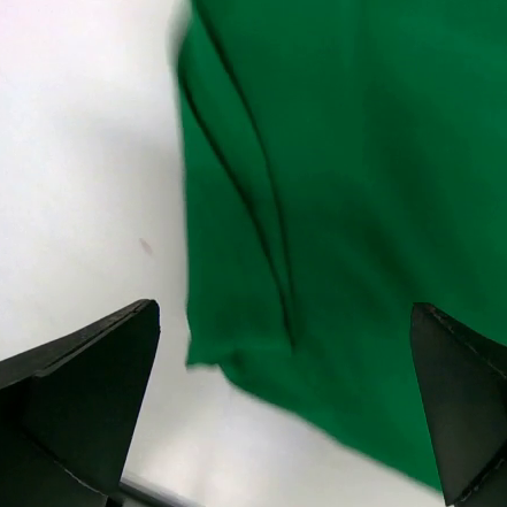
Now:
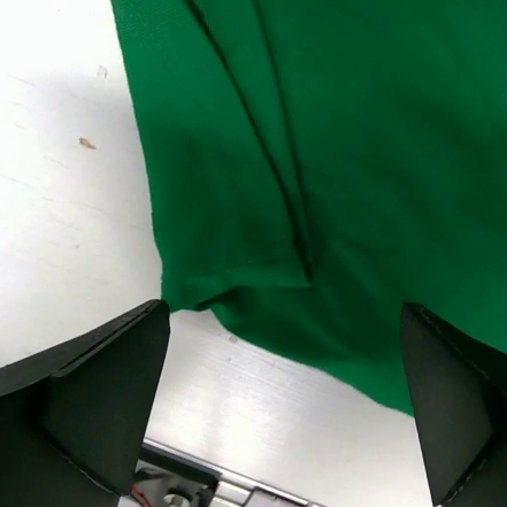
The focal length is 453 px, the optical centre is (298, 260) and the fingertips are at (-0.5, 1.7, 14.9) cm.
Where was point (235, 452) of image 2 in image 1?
[222, 495]
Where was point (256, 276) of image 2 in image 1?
[254, 342]
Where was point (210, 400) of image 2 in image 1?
[206, 447]
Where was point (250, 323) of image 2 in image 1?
[247, 381]
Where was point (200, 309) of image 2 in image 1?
[211, 363]
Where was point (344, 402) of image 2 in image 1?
[320, 451]
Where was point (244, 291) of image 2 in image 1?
[244, 354]
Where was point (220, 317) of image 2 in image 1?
[224, 370]
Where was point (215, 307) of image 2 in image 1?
[222, 363]
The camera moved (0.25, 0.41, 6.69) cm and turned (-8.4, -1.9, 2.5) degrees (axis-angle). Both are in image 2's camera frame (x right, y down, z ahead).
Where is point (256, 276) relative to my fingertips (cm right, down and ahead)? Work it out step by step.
Match in image 1: (254, 342)
Lens distortion: small
With the camera's turn undone = (254, 342) rotated by (8.4, 1.9, -2.5) degrees = (272, 276)
Parallax in x = 272 - 256 = 16 px
Pixels from centre = 272 - 298 = -26 px
Depth = (focal length · move right - pixels from centre · move ahead) / parallax = (453 · 0.25 - (-26) · 6.69) / 16 = (113.25 - (-173.94)) / 16 = 287.19 / 16 = 17.9 cm
Right of the camera = (x - centre x) · depth / focal length = (256 - 298) · 17.9 / 453 = -1.7 cm
Down from the camera = (y - centre y) · depth / focal length = (276 - 260) · 17.9 / 453 = 0.6 cm
From the fingertips = (right, down, depth) - fingertips = (-1.7, 0.6, 17.9) - (-0.5, 1.7, 14.9) = (-1.2, -1.1, 3.0) cm
Would the fingertips close on that exact spot? no
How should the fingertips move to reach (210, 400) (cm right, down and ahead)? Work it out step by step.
Match in image 1: (206, 447)
Lens distortion: small
With the camera's turn undone = (206, 447) rotated by (8.4, 1.9, -2.5) degrees = (232, 376)
Parallax in y = 376 - 400 = -24 px
Pixels from centre = 376 - 260 = 116 px
Depth = (focal length · move down - pixels from centre · move ahead) / parallax = (453 · 0.41 - 116 · 6.69) / (-24) = (185.73 - 776.04) / (-24) = -590.31 / (-24) = 24.6 cm
Right of the camera = (x - centre x) · depth / focal length = (210 - 298) · 24.6 / 453 = -4.8 cm
Down from the camera = (y - centre y) · depth / focal length = (400 - 260) · 24.6 / 453 = 7.6 cm
From the fingertips = (right, down, depth) - fingertips = (-4.8, 7.6, 24.6) - (-0.5, 1.7, 14.9) = (-4.3, 5.9, 9.7) cm
Would the fingertips close on that exact spot? no
